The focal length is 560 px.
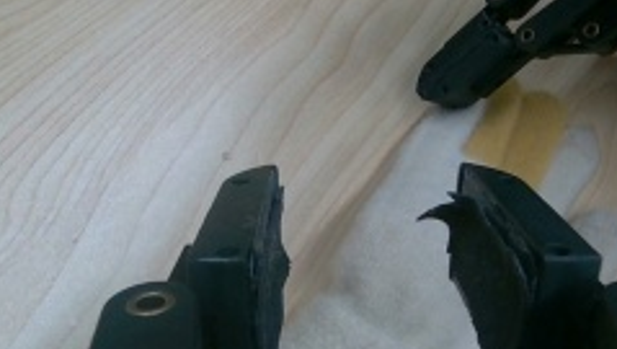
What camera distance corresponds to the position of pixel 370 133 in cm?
23.8

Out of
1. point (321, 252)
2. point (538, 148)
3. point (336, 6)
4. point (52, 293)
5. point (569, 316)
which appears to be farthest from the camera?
point (336, 6)

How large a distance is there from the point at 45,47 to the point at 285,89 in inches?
3.76

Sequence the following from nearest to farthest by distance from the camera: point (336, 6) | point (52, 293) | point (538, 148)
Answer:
point (52, 293) → point (538, 148) → point (336, 6)

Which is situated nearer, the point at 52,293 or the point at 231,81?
the point at 52,293

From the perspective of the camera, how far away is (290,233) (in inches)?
8.19

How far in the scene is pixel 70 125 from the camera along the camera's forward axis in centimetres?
21.4

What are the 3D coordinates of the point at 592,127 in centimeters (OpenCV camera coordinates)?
(13.5, -2.2, 26.4)

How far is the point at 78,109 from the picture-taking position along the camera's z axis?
21.8 centimetres

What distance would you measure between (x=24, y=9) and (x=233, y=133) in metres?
0.099

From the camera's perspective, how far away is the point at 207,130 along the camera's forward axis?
0.224 metres

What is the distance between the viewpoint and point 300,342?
17.1 cm

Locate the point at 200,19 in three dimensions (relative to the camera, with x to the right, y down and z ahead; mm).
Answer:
(-47, -67, 251)

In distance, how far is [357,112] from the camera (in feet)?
0.796

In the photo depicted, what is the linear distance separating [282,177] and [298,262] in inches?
1.41

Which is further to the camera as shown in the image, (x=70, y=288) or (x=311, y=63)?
(x=311, y=63)

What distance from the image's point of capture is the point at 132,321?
7.1 centimetres

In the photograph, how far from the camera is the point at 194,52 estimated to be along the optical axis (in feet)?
0.793

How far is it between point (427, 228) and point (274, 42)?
0.382 ft

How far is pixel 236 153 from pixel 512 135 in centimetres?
11.3

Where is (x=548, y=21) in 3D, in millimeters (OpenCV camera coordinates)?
(85, -54, 199)

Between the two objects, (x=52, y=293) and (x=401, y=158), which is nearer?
(x=52, y=293)

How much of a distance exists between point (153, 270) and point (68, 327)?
1.25 inches
